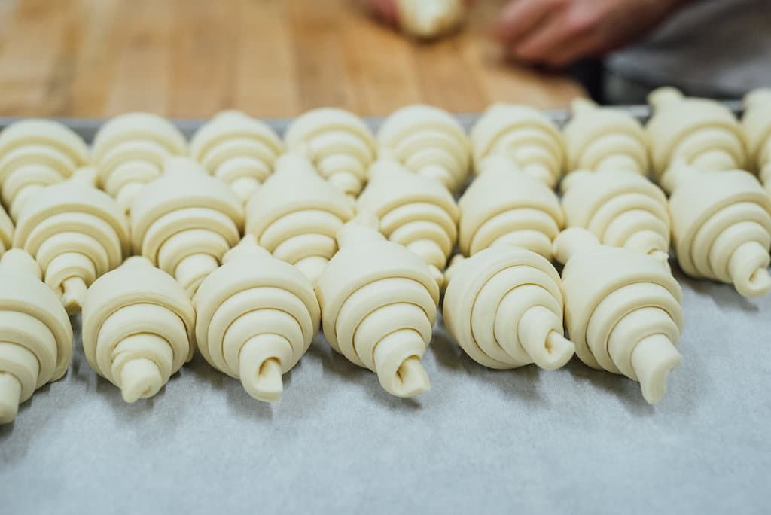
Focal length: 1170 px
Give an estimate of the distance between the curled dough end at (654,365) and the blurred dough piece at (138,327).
Around 24.2 centimetres.

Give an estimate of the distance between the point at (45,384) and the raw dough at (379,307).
Around 17.0 centimetres.

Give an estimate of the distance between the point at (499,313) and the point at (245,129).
Around 21.6 centimetres.

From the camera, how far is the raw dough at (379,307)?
Around 56.2 centimetres.

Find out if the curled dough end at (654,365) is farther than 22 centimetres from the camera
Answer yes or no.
Yes.

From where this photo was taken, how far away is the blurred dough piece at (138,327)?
Around 54.9 centimetres.

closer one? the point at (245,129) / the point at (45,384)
The point at (45,384).

